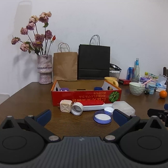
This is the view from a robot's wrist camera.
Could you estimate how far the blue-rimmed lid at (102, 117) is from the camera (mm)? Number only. 321
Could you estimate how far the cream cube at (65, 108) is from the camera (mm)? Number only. 354
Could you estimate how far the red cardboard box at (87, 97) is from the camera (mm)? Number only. 415
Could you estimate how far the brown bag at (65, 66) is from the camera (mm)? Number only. 769
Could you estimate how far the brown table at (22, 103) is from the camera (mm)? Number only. 391
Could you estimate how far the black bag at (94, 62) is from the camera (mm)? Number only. 743
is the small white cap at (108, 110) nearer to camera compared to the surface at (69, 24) Yep.
